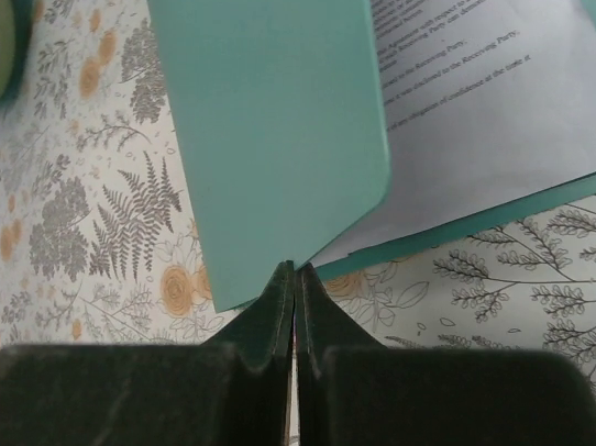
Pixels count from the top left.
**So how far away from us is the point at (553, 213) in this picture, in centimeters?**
~17.4 cm

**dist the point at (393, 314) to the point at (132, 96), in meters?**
~0.288 m

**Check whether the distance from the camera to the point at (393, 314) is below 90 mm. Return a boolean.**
False

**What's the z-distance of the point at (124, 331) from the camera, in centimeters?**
~37.8 cm

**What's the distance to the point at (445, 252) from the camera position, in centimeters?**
~20.2 cm

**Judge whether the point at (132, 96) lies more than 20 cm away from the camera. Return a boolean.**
True

